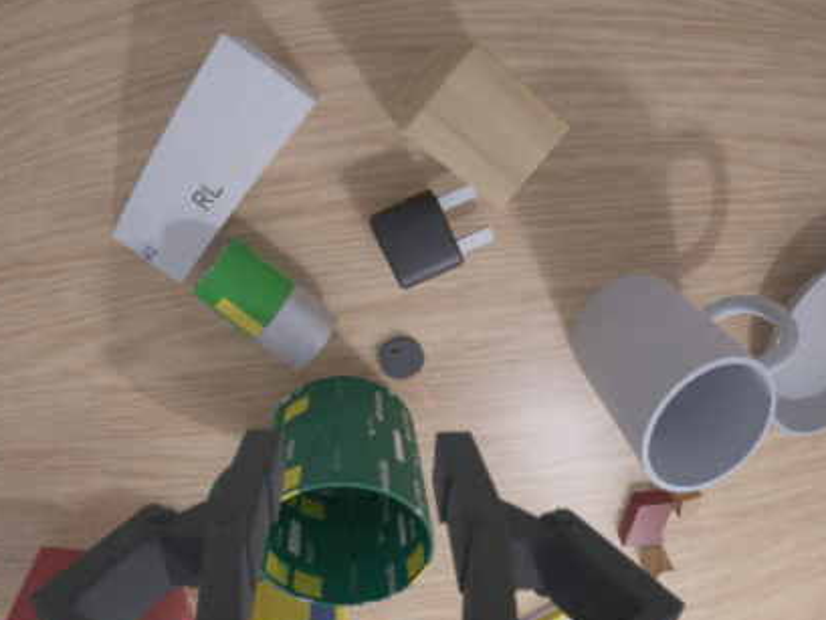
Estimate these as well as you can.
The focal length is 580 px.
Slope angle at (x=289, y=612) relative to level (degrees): 90
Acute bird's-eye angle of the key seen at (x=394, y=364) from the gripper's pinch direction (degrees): 50
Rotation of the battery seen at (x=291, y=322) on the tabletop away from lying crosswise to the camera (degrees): 44
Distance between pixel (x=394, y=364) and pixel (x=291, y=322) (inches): 3
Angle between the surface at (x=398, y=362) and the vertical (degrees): 89
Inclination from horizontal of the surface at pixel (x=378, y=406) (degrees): 89
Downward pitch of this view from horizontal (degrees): 65
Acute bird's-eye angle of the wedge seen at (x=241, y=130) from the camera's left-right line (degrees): 48
